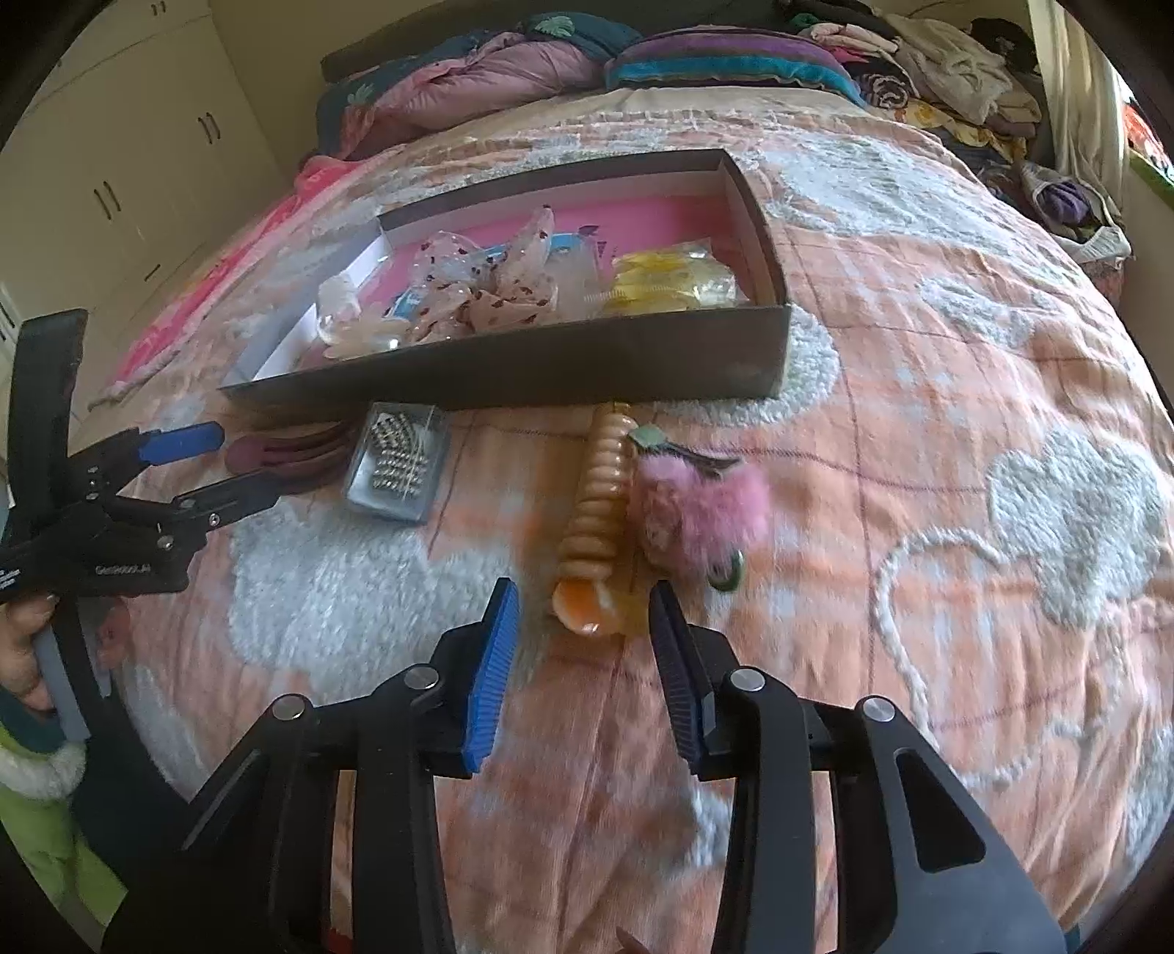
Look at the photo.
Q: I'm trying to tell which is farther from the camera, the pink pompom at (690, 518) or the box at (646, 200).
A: Comparing the pink pompom at (690, 518) with the box at (646, 200), the object at greater depth is the box.
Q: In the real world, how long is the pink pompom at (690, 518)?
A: In real life, the pink pompom at (690, 518) is about 1.6 inches long.
